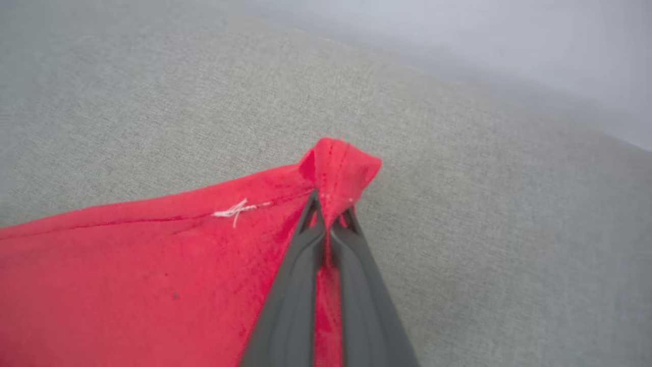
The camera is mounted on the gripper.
Operator: What's the distance from my viewpoint to the spot at pixel (x=543, y=338)? (Unit: inches) Use a full sentence.
Robot: Along the camera's viewing axis, the spot at pixel (x=543, y=338) is 6.7 inches out.
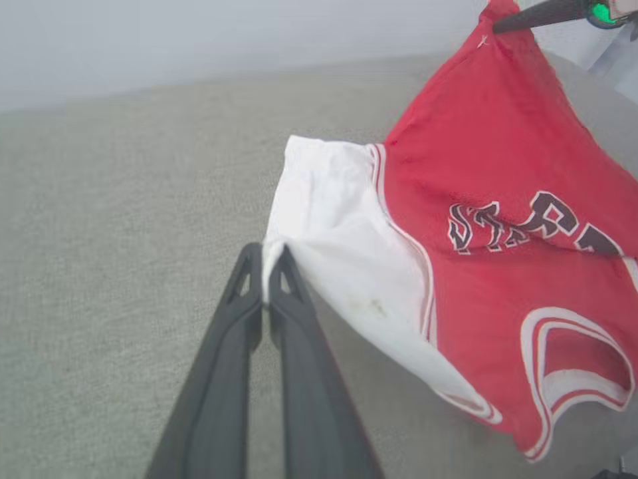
Operator: What's the distance from my viewpoint to the spot at pixel (x=125, y=458)? (Unit: inches) Use a full sentence.
Robot: Along the camera's viewing axis, the spot at pixel (x=125, y=458) is 7.1 inches out.
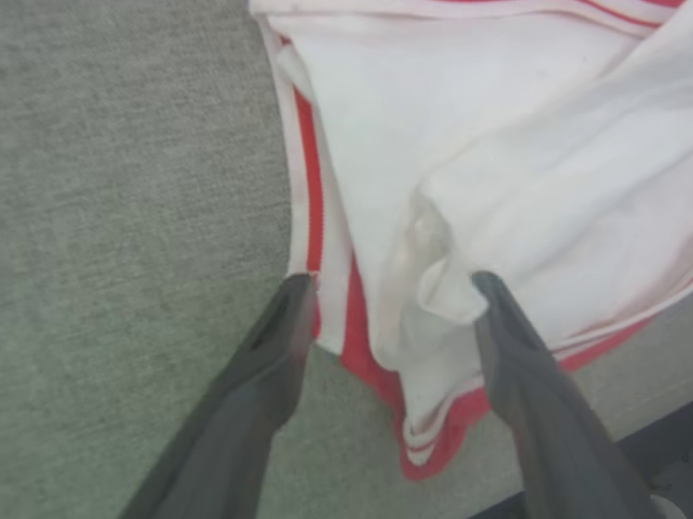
Operator: What's the distance from my viewpoint to the spot at pixel (x=57, y=444)? (Unit: inches) Use a full sentence.
Robot: Along the camera's viewing axis, the spot at pixel (x=57, y=444) is 4.4 inches out.
